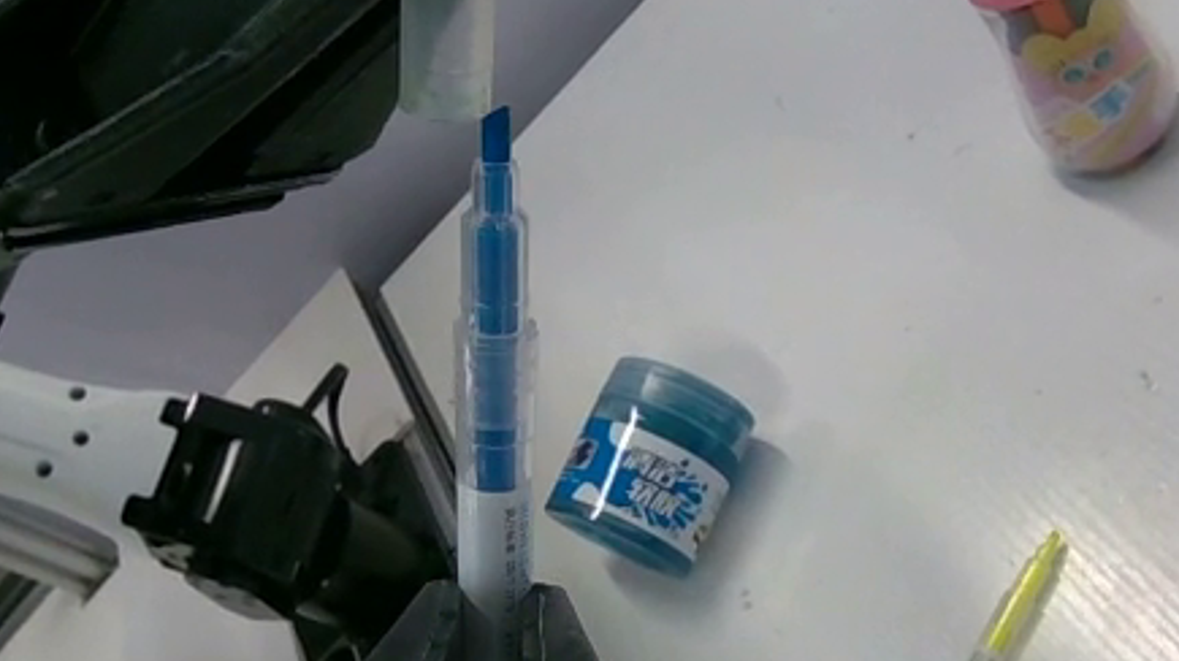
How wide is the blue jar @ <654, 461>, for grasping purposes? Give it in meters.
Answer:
0.063m
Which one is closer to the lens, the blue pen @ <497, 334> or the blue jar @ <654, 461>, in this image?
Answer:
the blue pen
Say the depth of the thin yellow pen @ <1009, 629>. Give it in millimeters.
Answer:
343mm
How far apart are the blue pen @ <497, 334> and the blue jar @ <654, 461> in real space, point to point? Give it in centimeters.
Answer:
28.7cm
